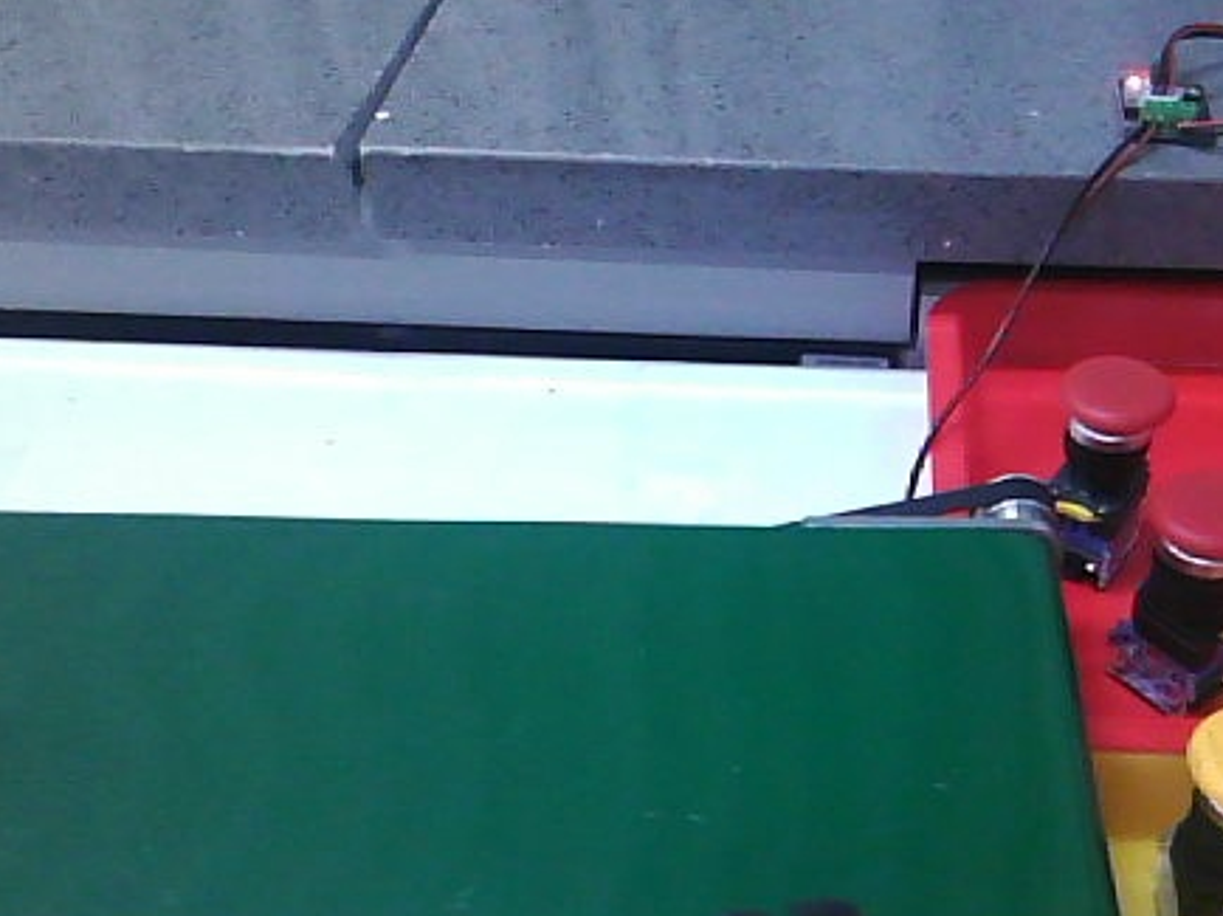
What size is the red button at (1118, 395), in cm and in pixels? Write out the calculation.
Physical span ~ 3.5 cm
Edge pixels: (1063, 395), (1173, 395)
Apparent span = 1173 - 1063 = 110 px
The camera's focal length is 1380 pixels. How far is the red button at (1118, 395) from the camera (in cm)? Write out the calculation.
Distance = focal length * physical span / apparent span = 1380 * 3.5 / 110 = 43.9 cm
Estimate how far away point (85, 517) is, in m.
0.42
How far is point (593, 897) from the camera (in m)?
0.33
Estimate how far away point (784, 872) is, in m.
0.34
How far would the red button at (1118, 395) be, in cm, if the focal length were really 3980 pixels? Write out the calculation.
Distance = focal length * physical span / apparent span = 3980 * 3.5 / 110 = 126.6 cm
